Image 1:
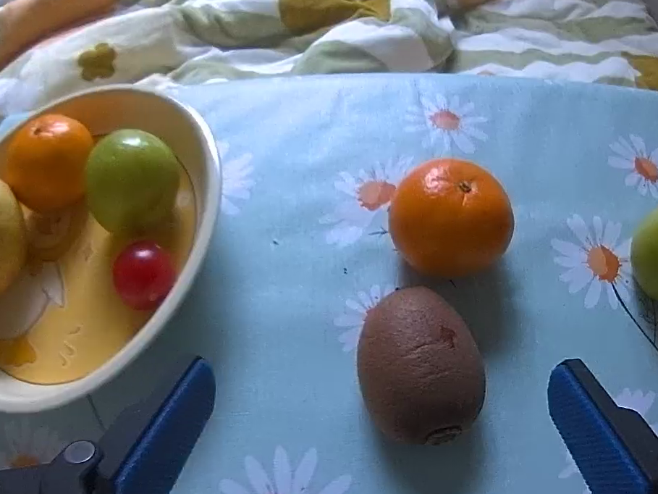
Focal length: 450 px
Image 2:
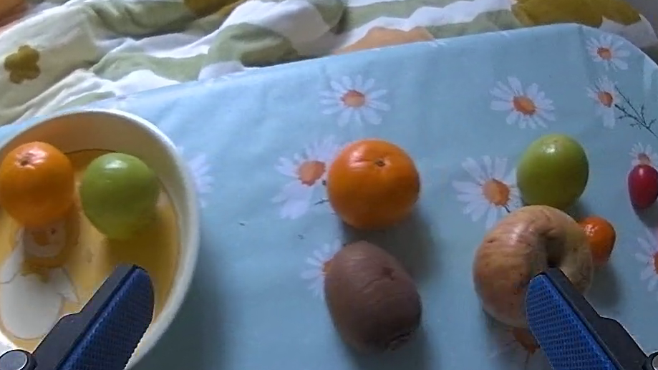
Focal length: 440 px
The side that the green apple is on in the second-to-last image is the left.
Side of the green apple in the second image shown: right.
